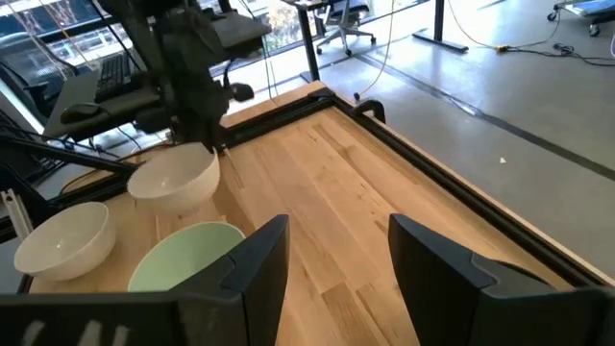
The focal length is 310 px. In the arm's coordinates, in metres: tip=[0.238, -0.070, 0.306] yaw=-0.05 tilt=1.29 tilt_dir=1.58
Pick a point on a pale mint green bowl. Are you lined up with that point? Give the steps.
Pale mint green bowl: pixel (190, 249)
Going straight down, the gripper lands: below the image
Offset right in the image ≈ -0.247 m
Offset up in the image ≈ 0.224 m
Image right, in the arm's axes = (cos(yaw), sin(yaw)) = (cos(-0.05), sin(-0.05)) = (0.999, -0.050)
Image up, in the arm's axes = (-sin(yaw), cos(yaw)) = (0.050, 0.999)
Move = offset right * image right + offset up * image up = -0.247 * (0.999, -0.050) + 0.224 * (0.050, 0.999) = (-0.236, 0.236) m
New position = tip + move = (0.238, -0.070) + (-0.236, 0.236) = (0.002, 0.166) m
Length of the move = sqrt((-0.236)^2 + 0.236^2) = 0.334 m
Lined up (within 0.02 m)? 0.334 >= 0.02, so no
